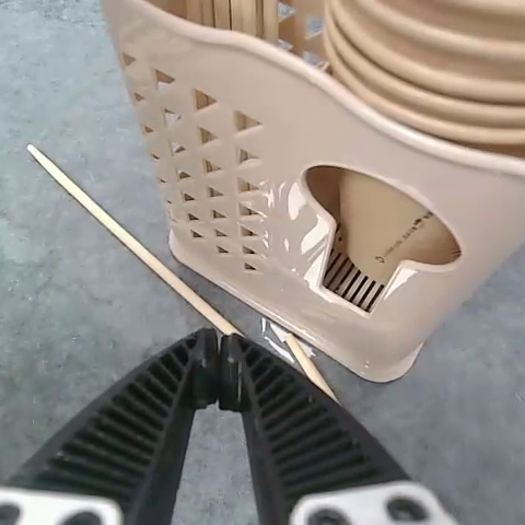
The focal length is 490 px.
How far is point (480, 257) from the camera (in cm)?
12.9
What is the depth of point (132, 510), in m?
0.074
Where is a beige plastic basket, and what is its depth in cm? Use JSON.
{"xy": [252, 130], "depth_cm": 14.2}
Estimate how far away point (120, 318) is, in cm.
25.5
